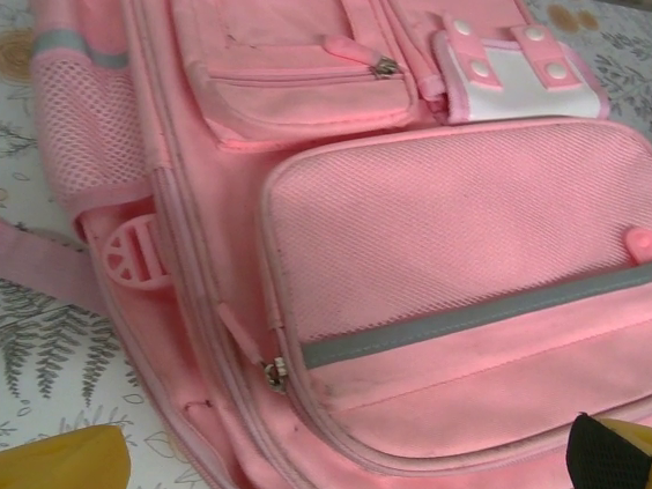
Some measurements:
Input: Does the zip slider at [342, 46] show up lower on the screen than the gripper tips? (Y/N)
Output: N
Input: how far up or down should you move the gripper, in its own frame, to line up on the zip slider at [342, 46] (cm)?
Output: 7.9cm up
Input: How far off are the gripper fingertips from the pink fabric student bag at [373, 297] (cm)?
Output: 9.8cm
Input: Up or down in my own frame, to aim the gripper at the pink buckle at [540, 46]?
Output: up
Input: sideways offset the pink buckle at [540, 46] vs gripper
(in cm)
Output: 12.4cm right
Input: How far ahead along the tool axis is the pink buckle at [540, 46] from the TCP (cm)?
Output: 25.4cm
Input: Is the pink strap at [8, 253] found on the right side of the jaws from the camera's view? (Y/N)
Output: N
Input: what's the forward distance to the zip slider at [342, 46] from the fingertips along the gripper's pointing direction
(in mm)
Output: 198mm
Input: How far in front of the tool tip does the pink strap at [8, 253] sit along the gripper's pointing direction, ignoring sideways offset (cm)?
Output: 13.9cm
